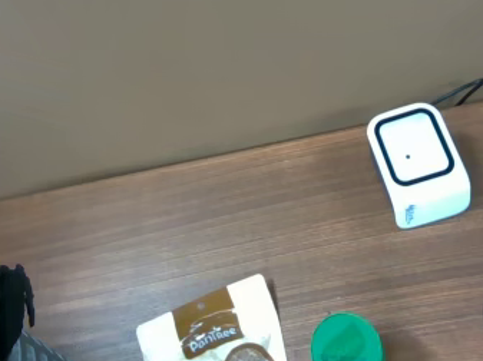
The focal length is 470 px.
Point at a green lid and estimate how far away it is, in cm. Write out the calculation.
Position in the image: (347, 347)
Endpoints: (310, 346), (383, 346)
Size in pixels = 383 - 310 = 73 px
Real size: about 6.6 cm
Distance from the camera = focal length * real size / size in pixels = 470 * 6.6 / 73 = 42.5 cm
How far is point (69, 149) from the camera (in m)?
0.69
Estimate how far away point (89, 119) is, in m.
0.65
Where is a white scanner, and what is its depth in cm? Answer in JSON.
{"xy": [419, 165], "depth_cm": 52.9}
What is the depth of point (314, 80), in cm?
61.8
